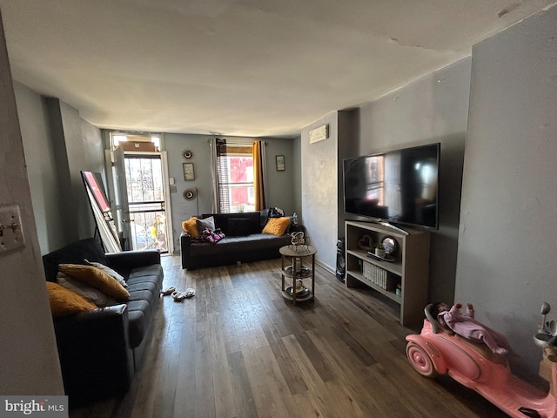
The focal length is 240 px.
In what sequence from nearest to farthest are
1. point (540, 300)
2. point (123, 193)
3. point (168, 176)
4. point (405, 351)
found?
point (540, 300), point (405, 351), point (123, 193), point (168, 176)

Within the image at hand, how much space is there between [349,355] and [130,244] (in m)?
3.62

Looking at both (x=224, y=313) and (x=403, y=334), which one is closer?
(x=403, y=334)

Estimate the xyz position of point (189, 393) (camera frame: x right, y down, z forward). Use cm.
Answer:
(-57, 118, 151)

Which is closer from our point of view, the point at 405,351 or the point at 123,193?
the point at 405,351

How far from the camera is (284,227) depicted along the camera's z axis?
164 inches

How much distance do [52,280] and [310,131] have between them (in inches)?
136

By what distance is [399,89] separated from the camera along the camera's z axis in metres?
2.43

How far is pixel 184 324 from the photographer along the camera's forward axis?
7.34 feet

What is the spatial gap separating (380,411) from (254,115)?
3206 millimetres

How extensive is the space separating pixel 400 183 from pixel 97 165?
14.1 ft

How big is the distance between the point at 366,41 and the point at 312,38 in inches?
14.3

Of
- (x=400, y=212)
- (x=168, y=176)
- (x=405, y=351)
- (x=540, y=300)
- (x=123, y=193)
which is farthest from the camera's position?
(x=168, y=176)

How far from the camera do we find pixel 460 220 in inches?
69.4

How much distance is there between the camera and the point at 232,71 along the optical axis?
1.92 metres

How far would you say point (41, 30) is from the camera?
1346 millimetres

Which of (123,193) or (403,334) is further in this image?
(123,193)

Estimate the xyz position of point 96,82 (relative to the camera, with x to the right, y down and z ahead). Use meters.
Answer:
(-1.61, -1.12, 2.07)

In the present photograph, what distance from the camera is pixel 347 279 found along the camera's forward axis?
9.71 ft

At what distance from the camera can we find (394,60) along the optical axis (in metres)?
1.82

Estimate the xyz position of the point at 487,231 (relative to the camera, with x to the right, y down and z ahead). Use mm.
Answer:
(1408, 149, 1581)

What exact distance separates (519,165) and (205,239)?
11.7 ft

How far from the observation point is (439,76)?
2.05 metres
